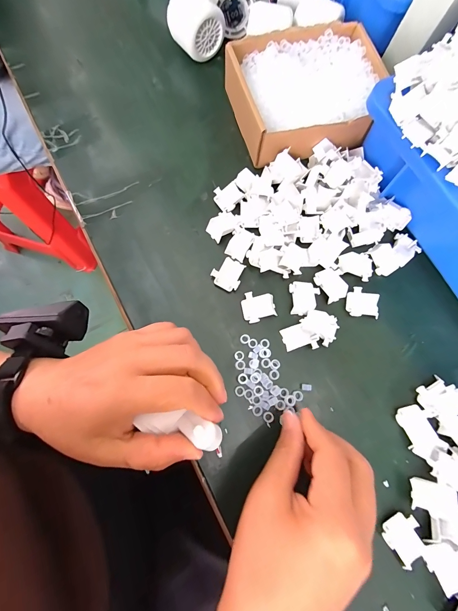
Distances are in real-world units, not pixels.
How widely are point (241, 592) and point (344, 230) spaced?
0.295m

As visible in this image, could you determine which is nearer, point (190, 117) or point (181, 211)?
point (181, 211)

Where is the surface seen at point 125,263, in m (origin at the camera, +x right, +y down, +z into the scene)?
(-0.106, -0.044, 0.281)

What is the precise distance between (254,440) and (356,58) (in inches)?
16.91

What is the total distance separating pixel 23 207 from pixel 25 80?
0.501m

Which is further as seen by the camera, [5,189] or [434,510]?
[5,189]

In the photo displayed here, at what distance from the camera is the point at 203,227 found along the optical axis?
0.296 m

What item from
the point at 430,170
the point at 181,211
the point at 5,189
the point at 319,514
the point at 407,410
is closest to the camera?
the point at 319,514

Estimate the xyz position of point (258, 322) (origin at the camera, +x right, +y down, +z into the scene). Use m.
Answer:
(0.029, 0.015, 0.273)

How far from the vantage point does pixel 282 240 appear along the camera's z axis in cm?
28.5

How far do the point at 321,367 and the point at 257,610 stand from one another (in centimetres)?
16.6

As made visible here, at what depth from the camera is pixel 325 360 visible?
268 mm

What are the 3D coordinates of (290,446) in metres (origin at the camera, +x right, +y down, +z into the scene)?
(0.045, 0.103, 0.213)

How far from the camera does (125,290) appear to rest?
275mm

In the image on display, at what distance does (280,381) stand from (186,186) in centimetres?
22.9

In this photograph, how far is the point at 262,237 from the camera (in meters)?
0.284

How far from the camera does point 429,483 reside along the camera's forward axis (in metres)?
0.245

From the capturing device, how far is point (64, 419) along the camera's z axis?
178 millimetres

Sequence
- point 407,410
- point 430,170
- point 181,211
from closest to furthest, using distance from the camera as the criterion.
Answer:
point 430,170, point 407,410, point 181,211

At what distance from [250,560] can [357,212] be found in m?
0.293

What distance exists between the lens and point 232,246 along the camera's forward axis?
288 mm

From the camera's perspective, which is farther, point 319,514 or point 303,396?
point 303,396

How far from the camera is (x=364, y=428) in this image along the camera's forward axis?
0.260 metres
